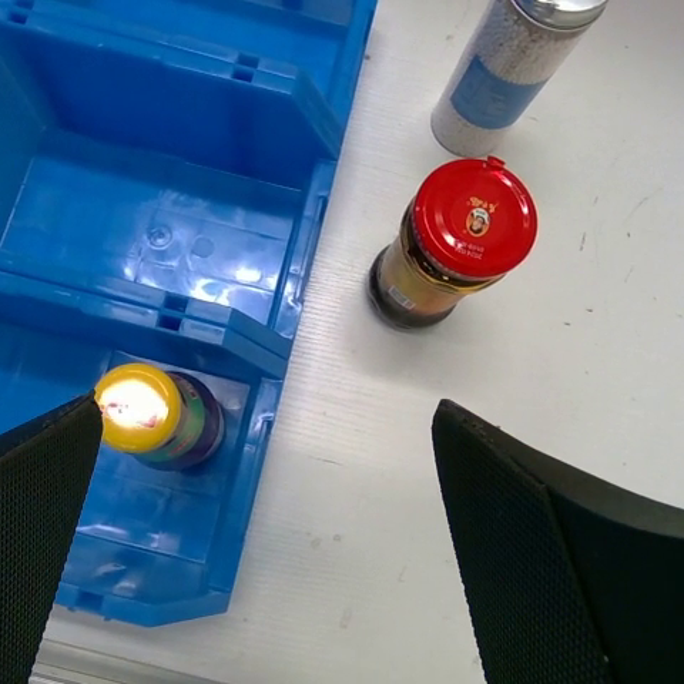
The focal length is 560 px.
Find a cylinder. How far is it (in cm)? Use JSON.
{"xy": [523, 39], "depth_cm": 32.2}
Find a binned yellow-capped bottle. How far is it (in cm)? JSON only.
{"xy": [163, 416], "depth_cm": 20.4}
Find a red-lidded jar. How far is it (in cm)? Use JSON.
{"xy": [469, 221], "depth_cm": 28.6}
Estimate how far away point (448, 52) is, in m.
0.460
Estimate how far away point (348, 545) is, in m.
0.384
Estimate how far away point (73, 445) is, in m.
0.133
